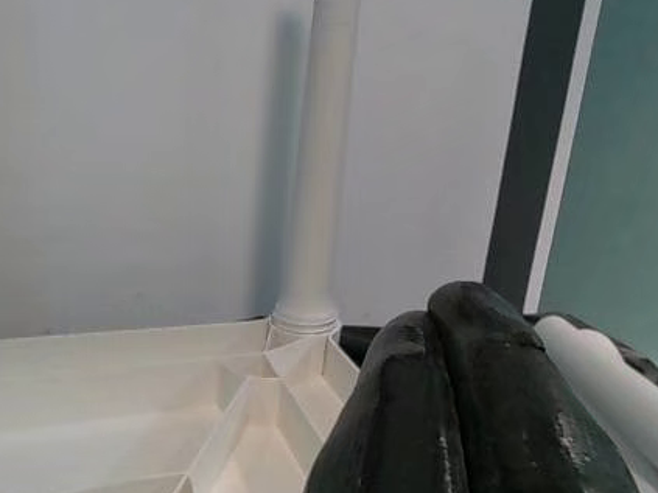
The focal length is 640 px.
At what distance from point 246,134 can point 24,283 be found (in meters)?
0.201

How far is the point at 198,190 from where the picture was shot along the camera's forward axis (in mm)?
504

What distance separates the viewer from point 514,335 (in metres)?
0.077

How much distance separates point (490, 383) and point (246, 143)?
1.497ft

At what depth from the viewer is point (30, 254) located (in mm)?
478

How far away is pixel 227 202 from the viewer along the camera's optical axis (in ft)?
1.688

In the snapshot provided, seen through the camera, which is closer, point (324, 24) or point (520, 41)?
point (324, 24)

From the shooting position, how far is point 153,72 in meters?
0.469

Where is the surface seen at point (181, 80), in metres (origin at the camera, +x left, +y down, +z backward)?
(0.110, -0.123, -0.477)

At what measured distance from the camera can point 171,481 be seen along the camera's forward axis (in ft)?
0.862

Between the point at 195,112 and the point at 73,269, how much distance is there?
5.96 inches

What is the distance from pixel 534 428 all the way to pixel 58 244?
1.565 ft

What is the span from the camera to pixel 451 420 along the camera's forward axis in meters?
0.066

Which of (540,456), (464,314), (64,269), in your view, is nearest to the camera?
(540,456)

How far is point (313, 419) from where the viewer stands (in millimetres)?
331

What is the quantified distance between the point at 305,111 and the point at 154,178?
0.571 feet

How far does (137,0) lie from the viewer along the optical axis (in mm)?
452

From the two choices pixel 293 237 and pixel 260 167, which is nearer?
pixel 293 237

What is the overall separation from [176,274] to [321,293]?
183mm

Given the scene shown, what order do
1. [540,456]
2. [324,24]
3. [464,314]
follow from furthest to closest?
[324,24] → [464,314] → [540,456]

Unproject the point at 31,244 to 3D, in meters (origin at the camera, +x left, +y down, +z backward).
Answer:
(0.219, 0.000, -0.476)

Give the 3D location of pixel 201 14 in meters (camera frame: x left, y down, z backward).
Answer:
(0.093, -0.169, -0.469)
